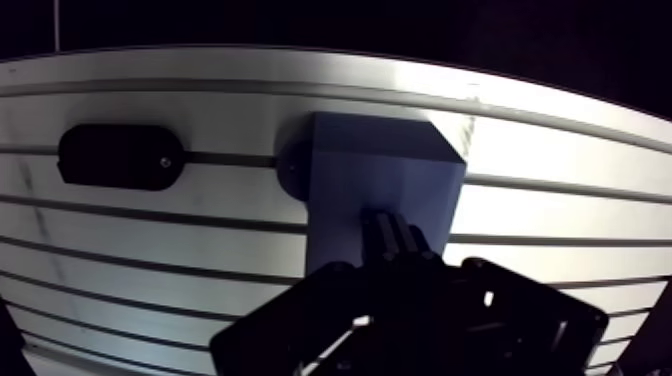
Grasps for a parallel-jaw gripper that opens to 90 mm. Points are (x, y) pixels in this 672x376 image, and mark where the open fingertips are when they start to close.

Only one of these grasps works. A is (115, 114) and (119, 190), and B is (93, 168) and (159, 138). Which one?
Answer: A

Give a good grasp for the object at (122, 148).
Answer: [[115, 110], [125, 195]]

